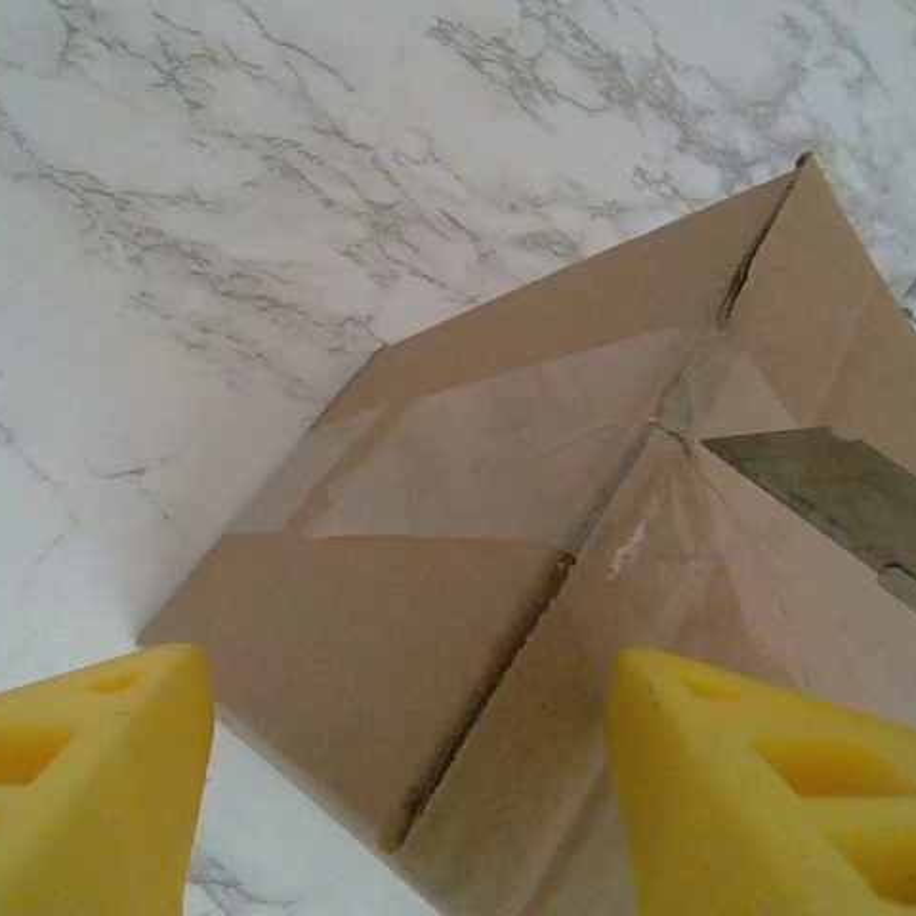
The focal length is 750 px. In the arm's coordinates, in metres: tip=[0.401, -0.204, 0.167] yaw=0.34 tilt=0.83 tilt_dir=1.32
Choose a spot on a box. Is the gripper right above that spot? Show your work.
Box: at (424, 649)
Where the gripper would land: (409, 687)
Error right in the picture: about 0.006 m
Error up in the picture: about 0.004 m
Picture right, in the arm's axes = (cos(yaw), sin(yaw)) = (cos(0.34), sin(0.34)) = (0.943, 0.333)
Picture up, in the arm's axes = (-sin(yaw), cos(yaw)) = (-0.333, 0.943)
Move = error right * picture right + error up * picture up = 0.006 * (0.943, 0.333) + 0.004 * (-0.333, 0.943) = (0.004, 0.006) m
Goal = tip + move = (0.401, -0.204) + (0.004, 0.006) = (0.405, -0.198) m
Length of the move = sqrt(0.004^2 + 0.006^2) = 0.007 m
Lined up (within 0.02 m)? 0.007 < 0.02, so yes
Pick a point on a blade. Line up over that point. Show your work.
Blade: at (834, 487)
Where the gripper would land: (409, 687)
Error right in the picture: about 0.042 m
Error up in the picture: about 0.025 m
Picture right, in the arm's axes = (cos(yaw), sin(yaw)) = (cos(0.34), sin(0.34)) = (0.943, 0.333)
Picture up, in the arm's axes = (-sin(yaw), cos(yaw)) = (-0.333, 0.943)
Move = error right * picture right + error up * picture up = 0.042 * (0.943, 0.333) + 0.025 * (-0.333, 0.943) = (0.031, 0.038) m
Goal = tip + move = (0.401, -0.204) + (0.031, 0.038) = (0.432, -0.166) m
Length of the move = sqrt(0.031^2 + 0.038^2) = 0.049 m
Lined up before moving (within 0.02 m)? 0.049 >= 0.02, so no
